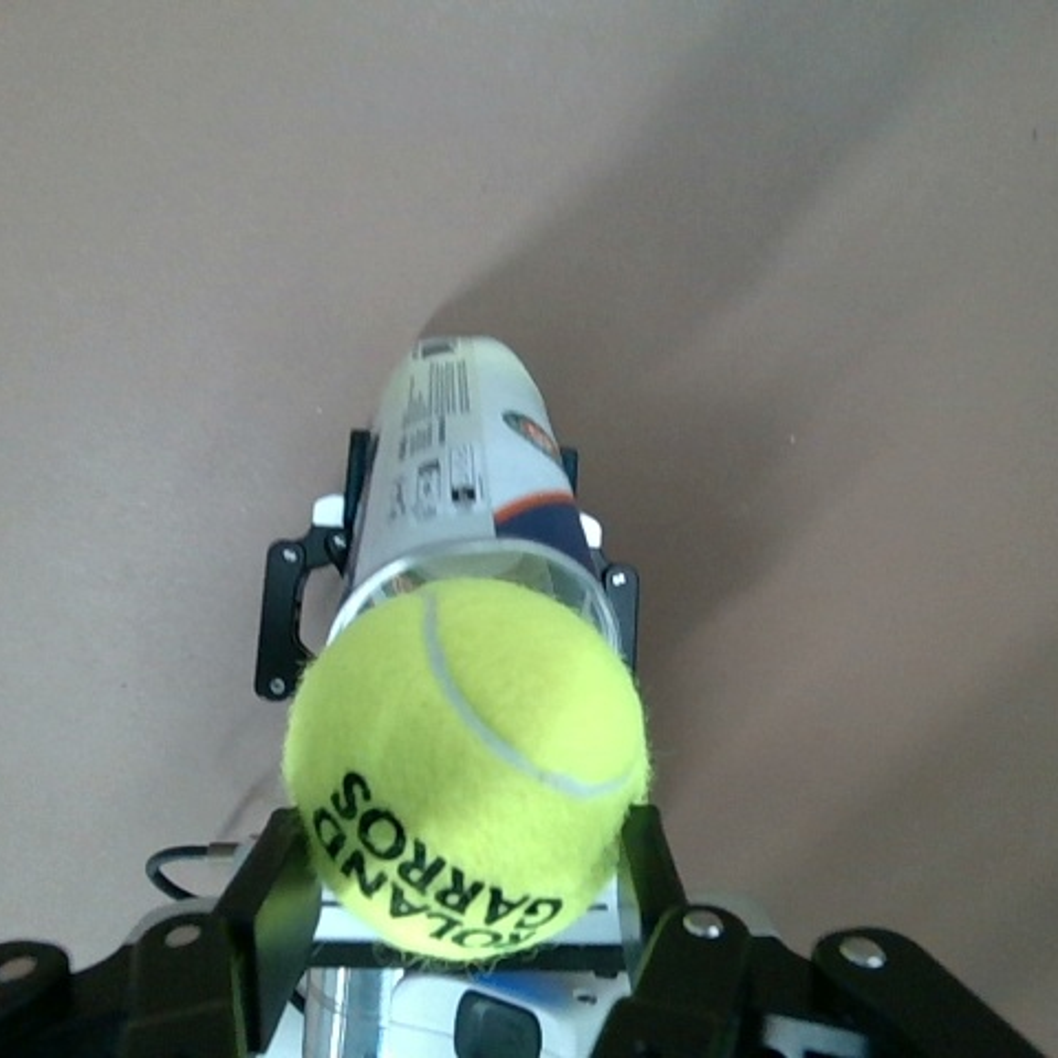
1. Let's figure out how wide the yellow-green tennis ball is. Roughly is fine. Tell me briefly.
0.06 m wide.
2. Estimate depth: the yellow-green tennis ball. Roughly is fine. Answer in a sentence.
It's 0.13 m away.
